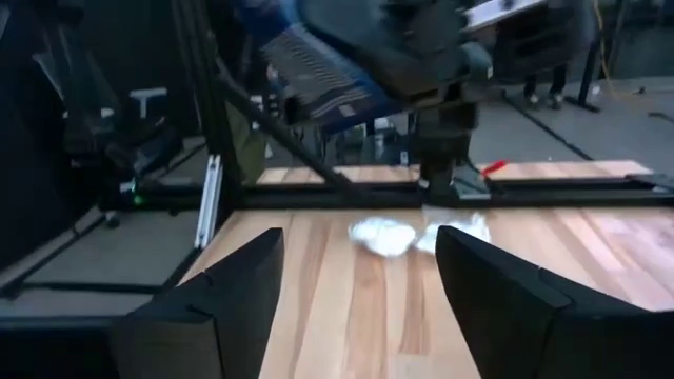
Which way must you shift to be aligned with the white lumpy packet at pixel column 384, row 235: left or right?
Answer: right
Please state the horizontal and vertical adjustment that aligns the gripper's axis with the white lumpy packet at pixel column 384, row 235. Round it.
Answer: right by 0.06 metres, then down by 0.17 metres
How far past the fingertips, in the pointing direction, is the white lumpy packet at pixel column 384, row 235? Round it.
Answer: around 0.32 metres
